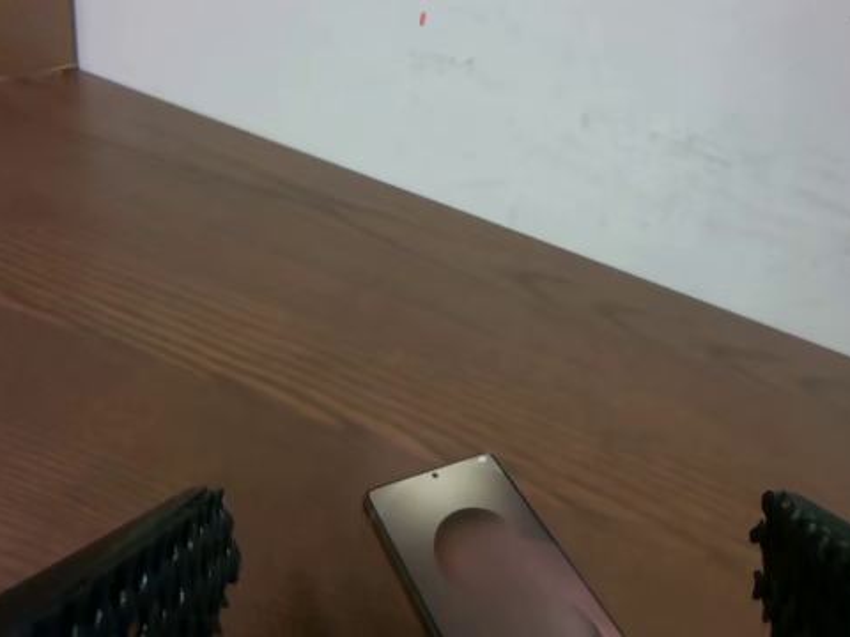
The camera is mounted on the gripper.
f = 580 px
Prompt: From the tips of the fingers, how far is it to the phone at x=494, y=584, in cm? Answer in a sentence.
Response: Measured from the fingertips, the phone at x=494, y=584 is 18.6 centimetres away.

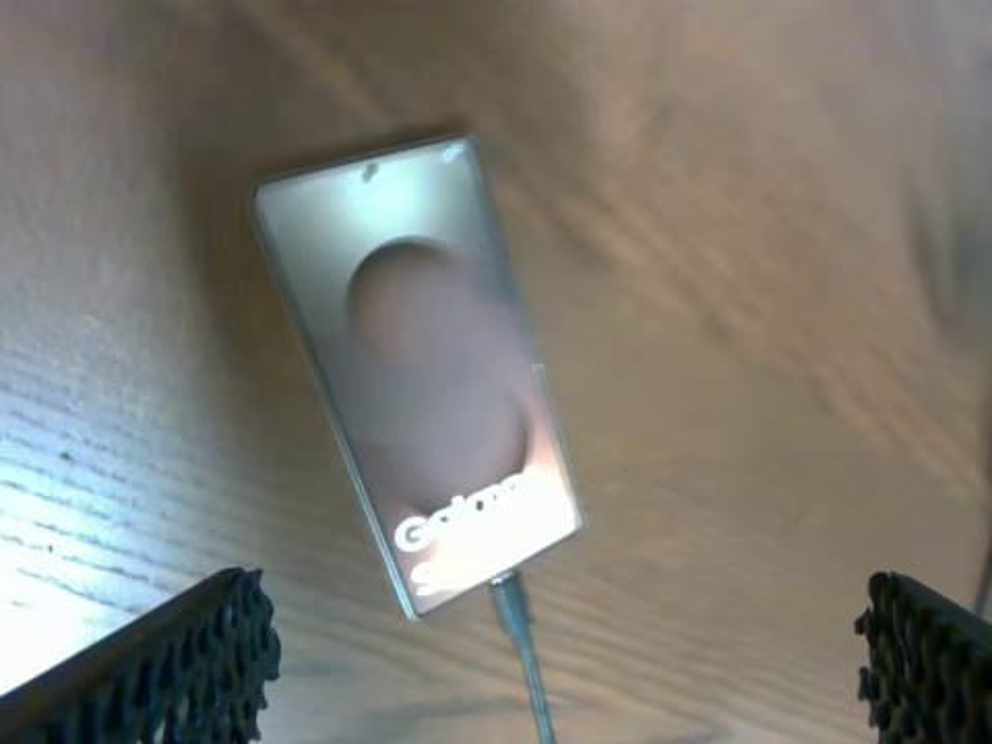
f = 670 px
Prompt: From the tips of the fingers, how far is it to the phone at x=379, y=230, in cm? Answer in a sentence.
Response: Measured from the fingertips, the phone at x=379, y=230 is 16.8 centimetres away.

